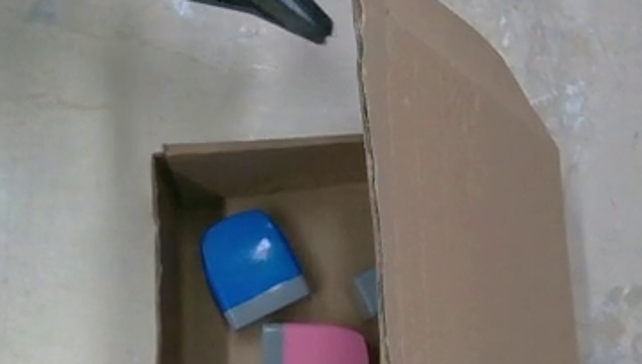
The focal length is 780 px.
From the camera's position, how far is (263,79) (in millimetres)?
431

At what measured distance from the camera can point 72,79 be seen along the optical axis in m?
0.426

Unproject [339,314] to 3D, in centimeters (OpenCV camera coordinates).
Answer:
(1.0, 6.9, 39.8)

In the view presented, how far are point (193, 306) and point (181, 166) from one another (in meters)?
0.074

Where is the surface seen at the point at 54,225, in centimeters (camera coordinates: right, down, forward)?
(-13.4, 2.3, 40.7)

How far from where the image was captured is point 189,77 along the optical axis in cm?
43.0

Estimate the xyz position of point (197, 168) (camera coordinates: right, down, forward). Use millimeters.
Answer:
(-57, -6, 374)

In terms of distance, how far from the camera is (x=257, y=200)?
0.409 meters

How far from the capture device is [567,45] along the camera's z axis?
447 mm

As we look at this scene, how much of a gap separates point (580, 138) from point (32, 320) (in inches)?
12.10

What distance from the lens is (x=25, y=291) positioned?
1.306 feet

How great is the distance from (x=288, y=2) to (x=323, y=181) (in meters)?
0.155

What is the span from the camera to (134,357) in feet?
1.288

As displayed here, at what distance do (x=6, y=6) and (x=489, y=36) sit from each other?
26.3 centimetres

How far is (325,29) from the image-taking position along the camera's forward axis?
10.69 inches

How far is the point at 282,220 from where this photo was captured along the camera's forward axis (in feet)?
1.336

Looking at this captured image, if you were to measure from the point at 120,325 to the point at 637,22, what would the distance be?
0.339 metres
